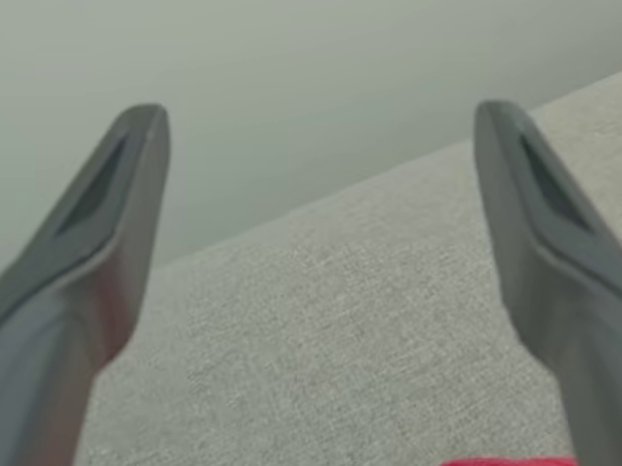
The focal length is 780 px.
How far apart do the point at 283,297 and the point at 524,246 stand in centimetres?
28.2

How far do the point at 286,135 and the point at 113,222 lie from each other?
56.0 centimetres

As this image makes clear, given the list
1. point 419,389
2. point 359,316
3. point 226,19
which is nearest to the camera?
point 419,389

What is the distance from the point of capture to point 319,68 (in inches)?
24.28

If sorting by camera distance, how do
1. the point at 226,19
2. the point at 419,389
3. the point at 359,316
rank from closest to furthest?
the point at 419,389 < the point at 359,316 < the point at 226,19

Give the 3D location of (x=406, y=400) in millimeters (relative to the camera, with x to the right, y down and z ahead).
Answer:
(35, 60, 302)

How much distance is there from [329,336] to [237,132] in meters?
0.318

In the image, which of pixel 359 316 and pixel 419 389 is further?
pixel 359 316

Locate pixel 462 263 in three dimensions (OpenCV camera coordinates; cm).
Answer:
(6.7, 1.3, 35.5)

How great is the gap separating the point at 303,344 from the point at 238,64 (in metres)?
0.311

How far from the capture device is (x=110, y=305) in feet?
0.285

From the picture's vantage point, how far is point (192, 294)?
0.385 metres

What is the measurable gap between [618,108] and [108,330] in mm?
409

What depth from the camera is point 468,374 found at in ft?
1.004

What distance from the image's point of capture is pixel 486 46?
665 millimetres

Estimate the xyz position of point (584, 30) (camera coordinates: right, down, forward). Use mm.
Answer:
(252, -185, 697)

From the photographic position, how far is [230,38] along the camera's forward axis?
0.573 m

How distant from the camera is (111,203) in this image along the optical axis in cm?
8.9

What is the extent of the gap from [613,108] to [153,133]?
15.56 inches

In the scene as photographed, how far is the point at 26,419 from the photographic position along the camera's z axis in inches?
2.79

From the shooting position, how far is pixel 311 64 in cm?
61.0

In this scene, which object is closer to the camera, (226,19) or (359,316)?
(359,316)
